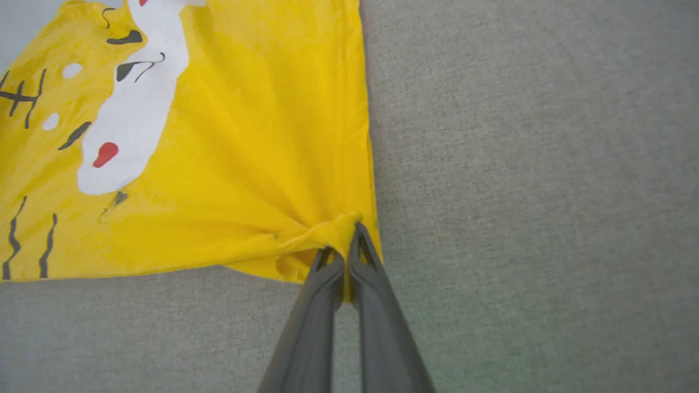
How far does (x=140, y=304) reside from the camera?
0.144 meters

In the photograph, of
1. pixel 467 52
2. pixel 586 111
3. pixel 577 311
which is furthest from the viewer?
pixel 467 52

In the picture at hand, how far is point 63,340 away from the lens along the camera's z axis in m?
0.152

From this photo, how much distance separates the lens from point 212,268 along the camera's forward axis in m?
0.139

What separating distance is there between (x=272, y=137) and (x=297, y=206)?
4.1 centimetres

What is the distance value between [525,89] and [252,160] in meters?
0.142

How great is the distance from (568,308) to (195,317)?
6.63 inches

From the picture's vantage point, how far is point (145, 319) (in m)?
0.142

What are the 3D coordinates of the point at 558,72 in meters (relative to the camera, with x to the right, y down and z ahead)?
(0.106, -0.061, 0.131)

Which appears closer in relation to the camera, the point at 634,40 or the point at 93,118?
the point at 634,40

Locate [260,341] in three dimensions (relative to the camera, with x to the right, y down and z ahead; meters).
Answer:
(-0.041, 0.070, 0.126)

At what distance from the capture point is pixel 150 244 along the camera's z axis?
139 mm

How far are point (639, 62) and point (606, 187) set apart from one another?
0.074 m

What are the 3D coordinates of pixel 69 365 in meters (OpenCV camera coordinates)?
(-0.163, 0.101, 0.147)

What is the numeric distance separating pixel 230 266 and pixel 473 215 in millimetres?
117

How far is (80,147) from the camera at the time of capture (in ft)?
0.596

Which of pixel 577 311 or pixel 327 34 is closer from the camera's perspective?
pixel 577 311

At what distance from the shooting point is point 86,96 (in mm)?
200

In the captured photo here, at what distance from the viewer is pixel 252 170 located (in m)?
0.137

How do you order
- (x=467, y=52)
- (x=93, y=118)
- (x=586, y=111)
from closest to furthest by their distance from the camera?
(x=586, y=111) < (x=467, y=52) < (x=93, y=118)

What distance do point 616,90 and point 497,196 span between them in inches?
3.14

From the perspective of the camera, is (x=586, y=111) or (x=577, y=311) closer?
(x=577, y=311)

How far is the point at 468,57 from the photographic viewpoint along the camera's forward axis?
14.5 centimetres
